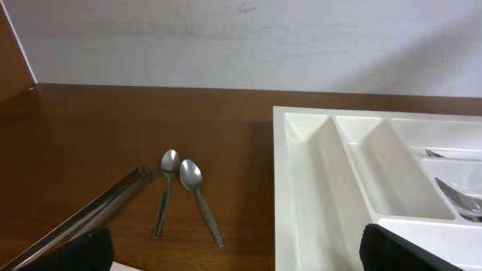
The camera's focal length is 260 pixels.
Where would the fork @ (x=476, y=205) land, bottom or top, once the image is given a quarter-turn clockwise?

bottom

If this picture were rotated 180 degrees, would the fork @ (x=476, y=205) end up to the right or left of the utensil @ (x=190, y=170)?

left

